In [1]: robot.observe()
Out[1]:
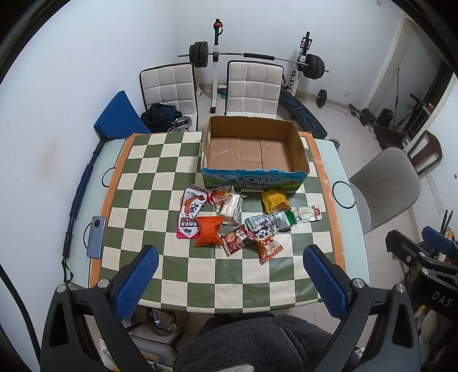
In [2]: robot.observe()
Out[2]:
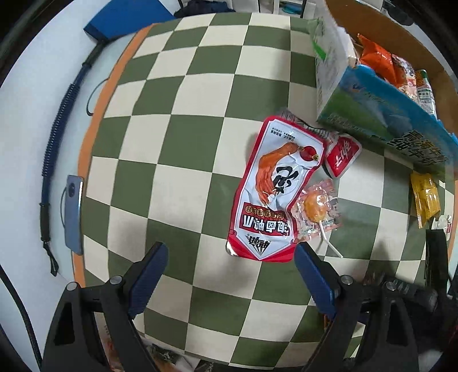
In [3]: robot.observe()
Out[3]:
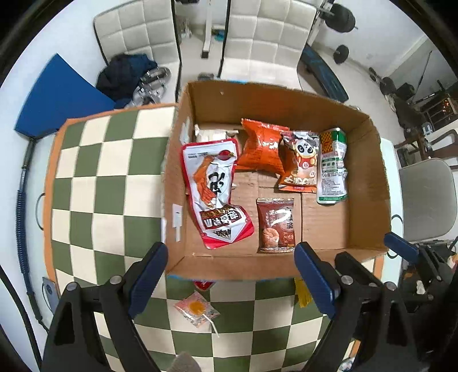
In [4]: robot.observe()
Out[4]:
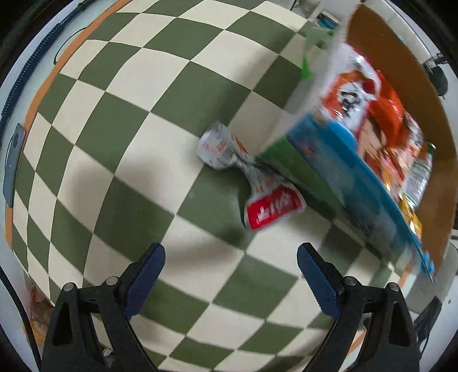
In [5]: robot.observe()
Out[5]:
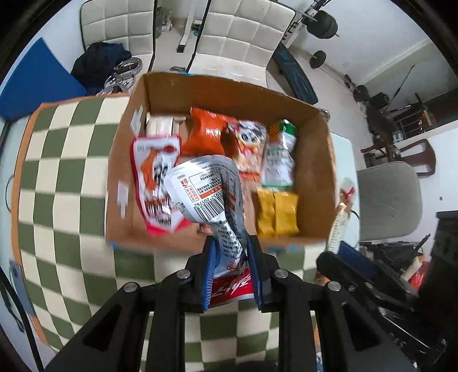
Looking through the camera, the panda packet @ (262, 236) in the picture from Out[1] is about 49 cm away.
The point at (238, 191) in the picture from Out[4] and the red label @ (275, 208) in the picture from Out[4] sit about 4 cm from each other.
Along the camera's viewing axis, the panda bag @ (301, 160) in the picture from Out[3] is 28 cm out.
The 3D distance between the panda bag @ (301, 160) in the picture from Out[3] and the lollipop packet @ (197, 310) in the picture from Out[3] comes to 32 cm.
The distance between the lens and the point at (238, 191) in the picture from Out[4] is 16 cm.
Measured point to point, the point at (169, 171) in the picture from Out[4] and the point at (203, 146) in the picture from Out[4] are 4 cm apart.
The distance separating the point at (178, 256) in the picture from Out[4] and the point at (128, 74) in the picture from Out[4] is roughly 21 cm.
